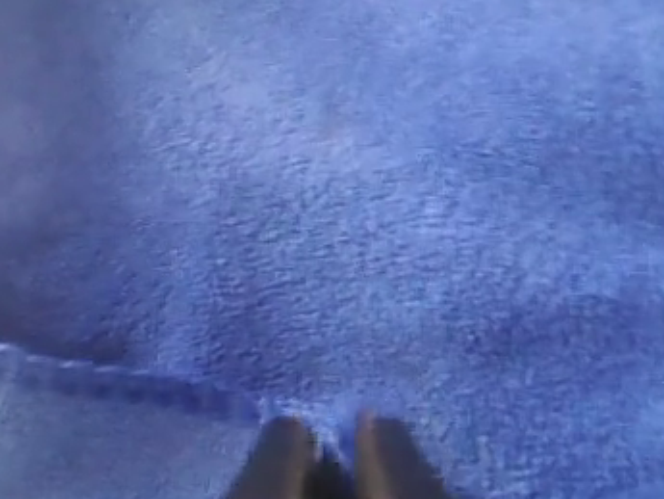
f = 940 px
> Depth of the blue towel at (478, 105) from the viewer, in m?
About 0.137 meters
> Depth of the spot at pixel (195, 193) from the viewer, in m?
About 0.151 meters
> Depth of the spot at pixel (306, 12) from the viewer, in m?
About 0.148 meters
